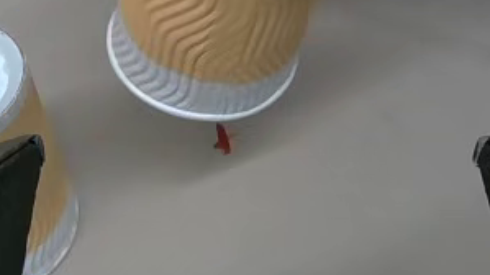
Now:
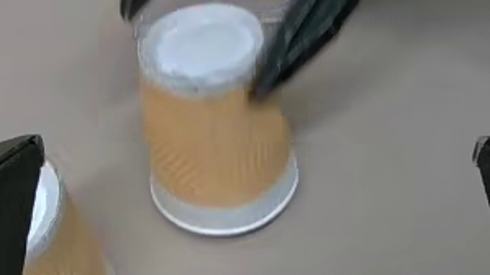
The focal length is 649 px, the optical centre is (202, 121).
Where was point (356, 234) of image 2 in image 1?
[343, 187]
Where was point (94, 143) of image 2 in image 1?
[71, 64]
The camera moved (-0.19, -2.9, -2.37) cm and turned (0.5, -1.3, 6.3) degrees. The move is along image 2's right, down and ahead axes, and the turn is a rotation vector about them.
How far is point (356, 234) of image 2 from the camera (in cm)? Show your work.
Match in image 1: (343, 187)
Lens distortion: small
With the camera's turn undone = (343, 187) rotated by (-0.5, 1.3, -6.3) degrees = (365, 176)
Shift in y = 176 - 234 = -58 px
Pixels from centre = 176 - 121 = 55 px
Depth = (focal length * move down - pixels from centre * move ahead) / shift = (649 * (-2.9) - 55 * (-2.37)) / (-58) = (-1882.1 - (-130.35)) / (-58) = -1751.75 / (-58) = 30.2 cm
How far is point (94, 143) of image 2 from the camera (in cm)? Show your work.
Match in image 1: (71, 64)
Lens distortion: small
With the camera's turn undone = (71, 64) rotated by (-0.5, 1.3, -6.3) degrees = (81, 84)
Shift in y = 84 - 143 = -59 px
Pixels from centre = 84 - 121 = -37 px
Depth = (focal length * move down - pixels from centre * move ahead) / shift = (649 * (-2.9) - (-37) * (-2.37)) / (-59) = (-1882.1 - 87.69) / (-59) = -1969.79 / (-59) = 33.4 cm
